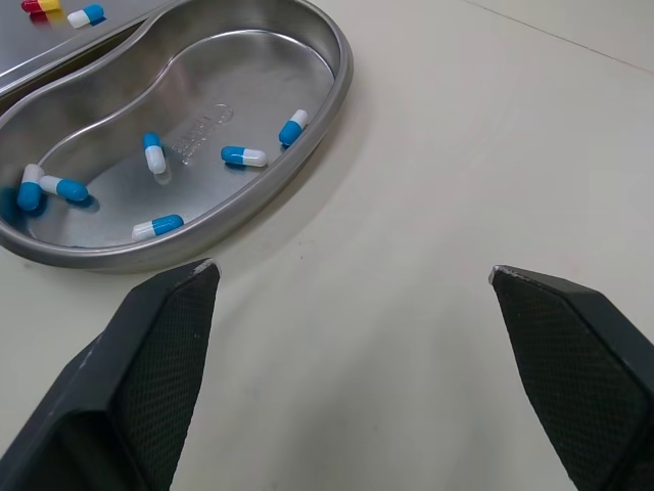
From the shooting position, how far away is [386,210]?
16.4 cm

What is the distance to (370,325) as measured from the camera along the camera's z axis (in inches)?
5.41

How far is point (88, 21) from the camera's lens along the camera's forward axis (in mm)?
234

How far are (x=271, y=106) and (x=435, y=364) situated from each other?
145mm

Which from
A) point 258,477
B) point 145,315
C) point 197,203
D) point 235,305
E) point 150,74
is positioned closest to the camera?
point 145,315

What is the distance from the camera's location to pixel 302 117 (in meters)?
0.18

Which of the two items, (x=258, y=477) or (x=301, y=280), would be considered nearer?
(x=258, y=477)

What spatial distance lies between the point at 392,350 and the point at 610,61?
0.689 feet

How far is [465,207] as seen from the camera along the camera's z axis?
0.16 m

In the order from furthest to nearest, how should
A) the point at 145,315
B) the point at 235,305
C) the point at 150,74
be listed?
1. the point at 150,74
2. the point at 235,305
3. the point at 145,315

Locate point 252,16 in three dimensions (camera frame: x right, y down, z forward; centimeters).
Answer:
(-4.1, -13.4, 22.6)

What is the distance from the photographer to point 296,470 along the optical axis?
114 mm

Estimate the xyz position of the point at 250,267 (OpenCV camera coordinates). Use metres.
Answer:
(-0.028, 0.007, 0.151)

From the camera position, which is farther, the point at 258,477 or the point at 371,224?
the point at 371,224

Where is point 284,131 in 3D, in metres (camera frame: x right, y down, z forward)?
(-0.018, -0.053, 0.179)

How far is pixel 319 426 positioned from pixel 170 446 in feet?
0.20

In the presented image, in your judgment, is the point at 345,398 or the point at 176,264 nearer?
the point at 345,398

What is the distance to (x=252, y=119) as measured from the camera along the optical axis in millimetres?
195

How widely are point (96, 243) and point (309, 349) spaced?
9.6cm

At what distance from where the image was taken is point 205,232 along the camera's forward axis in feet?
0.46

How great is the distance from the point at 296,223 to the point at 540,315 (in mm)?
101

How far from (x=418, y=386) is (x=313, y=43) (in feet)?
0.60

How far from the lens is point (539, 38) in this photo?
0.23 meters
